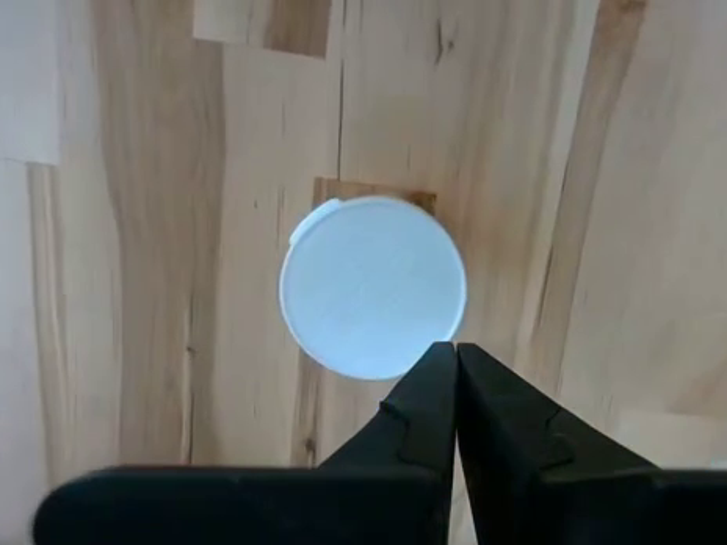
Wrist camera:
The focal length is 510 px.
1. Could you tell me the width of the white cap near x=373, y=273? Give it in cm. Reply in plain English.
4.5cm wide.
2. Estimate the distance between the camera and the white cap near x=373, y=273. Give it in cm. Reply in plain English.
Around 12.3cm.
